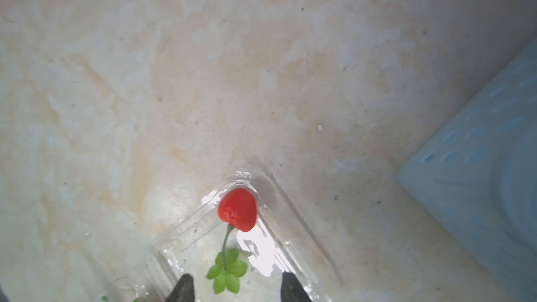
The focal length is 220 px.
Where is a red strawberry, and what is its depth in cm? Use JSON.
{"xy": [237, 211], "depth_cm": 13.7}
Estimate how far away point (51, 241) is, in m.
0.19
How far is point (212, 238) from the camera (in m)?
0.16
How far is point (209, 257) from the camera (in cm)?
16.3
